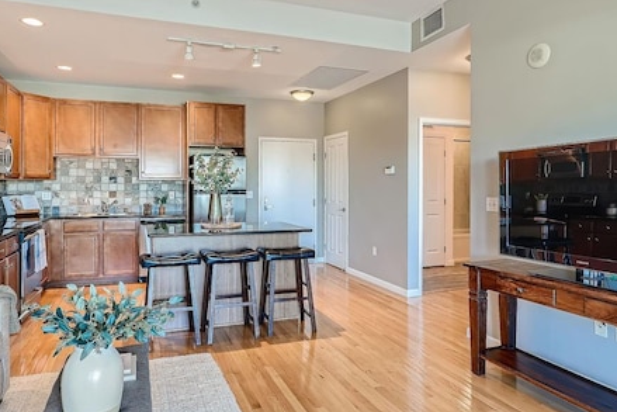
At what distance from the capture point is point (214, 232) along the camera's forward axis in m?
3.79

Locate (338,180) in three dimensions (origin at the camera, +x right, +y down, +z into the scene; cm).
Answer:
(44, -40, 659)

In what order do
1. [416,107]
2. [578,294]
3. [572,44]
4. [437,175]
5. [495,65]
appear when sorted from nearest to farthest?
[578,294] < [572,44] < [495,65] < [416,107] < [437,175]

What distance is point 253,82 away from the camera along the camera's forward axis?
5518mm

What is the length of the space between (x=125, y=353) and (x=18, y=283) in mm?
2466

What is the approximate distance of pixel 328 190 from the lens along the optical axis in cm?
690

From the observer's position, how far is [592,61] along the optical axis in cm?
265

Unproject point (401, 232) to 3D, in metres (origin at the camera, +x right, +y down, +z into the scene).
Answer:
(1.07, 0.30, 5.09)

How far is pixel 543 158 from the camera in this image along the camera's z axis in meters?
2.71

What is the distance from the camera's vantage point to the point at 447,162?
6.96m

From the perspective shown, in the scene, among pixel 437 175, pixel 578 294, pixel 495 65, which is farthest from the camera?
pixel 437 175

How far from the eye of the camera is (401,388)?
2830mm

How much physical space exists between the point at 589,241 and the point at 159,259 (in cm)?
297

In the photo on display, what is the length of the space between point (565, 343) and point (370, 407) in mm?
1370

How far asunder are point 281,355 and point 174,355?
813 mm

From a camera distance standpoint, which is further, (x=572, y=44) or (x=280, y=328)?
(x=280, y=328)

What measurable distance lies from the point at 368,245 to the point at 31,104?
4630 millimetres

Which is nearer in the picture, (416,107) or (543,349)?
(543,349)

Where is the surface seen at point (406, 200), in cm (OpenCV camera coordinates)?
(112, -7, 498)

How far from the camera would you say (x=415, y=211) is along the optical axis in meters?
4.98

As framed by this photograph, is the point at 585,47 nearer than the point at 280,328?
Yes

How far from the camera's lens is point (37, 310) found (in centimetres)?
154

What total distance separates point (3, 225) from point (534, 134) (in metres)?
4.88
